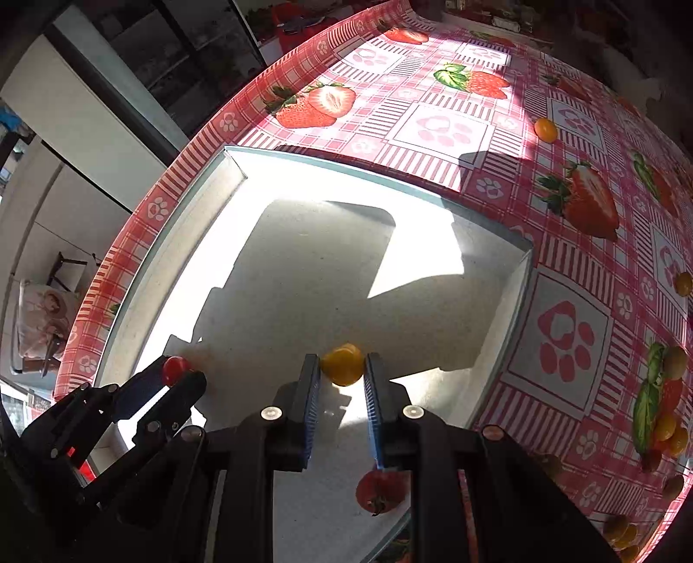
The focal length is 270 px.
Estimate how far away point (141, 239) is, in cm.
16.4
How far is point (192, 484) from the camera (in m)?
0.047
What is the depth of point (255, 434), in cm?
6.6
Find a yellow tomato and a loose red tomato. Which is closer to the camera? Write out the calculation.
Yellow tomato: at (342, 365), depth ≈ 11.7 cm
Loose red tomato: at (381, 492), depth ≈ 9.1 cm
Compare the depths: 9.1 < 11.7
Closer to the camera: loose red tomato
